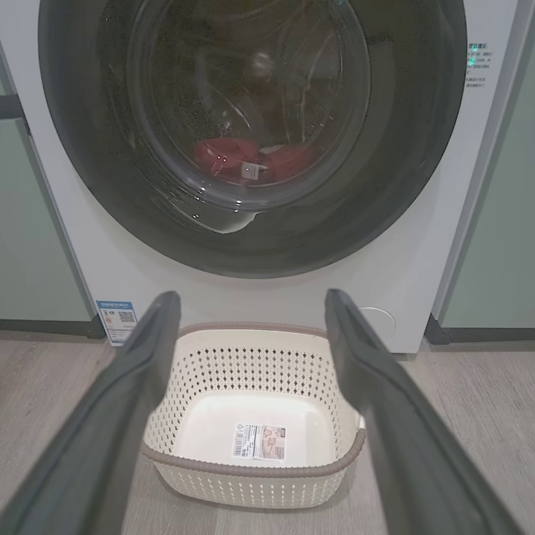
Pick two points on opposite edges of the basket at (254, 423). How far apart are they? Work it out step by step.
True size ≈ 26.3 cm
Endpoints: (248, 506), (263, 325)
Size in pixels = √((263 - 248)² + (506 - 325)²) = 182 px
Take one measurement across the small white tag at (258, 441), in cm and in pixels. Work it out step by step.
True size ≈ 8.5 cm
Endpoints: (234, 440), (285, 444)
Size in pixels = √((285 - 234)² + (444 - 440)²) = 51 px
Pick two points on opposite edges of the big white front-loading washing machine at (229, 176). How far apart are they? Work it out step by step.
True size ≈ 61.8 cm
Endpoints: (45, 176), (472, 176)
Size in pixels = 472 - 45 = 427 px
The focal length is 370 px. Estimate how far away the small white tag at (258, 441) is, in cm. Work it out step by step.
Distance from the camera = focal length · true size / size in pixels = 370 · 8.5 / 51 = 61.7 cm
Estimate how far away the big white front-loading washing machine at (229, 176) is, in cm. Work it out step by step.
Distance from the camera = focal length · true size / size in pixels = 370 · 61.8 / 427 = 53.6 cm
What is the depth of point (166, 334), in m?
0.091
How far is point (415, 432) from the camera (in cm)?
6.1
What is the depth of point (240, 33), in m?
0.488
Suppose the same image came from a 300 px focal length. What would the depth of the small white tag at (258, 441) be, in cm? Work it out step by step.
Distance from the camera = focal length · true size / size in pixels = 300 · 8.5 / 51 = 50.0 cm
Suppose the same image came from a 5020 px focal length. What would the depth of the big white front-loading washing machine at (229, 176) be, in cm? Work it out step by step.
Distance from the camera = focal length · true size / size in pixels = 5020 · 61.8 / 427 = 726.5 cm
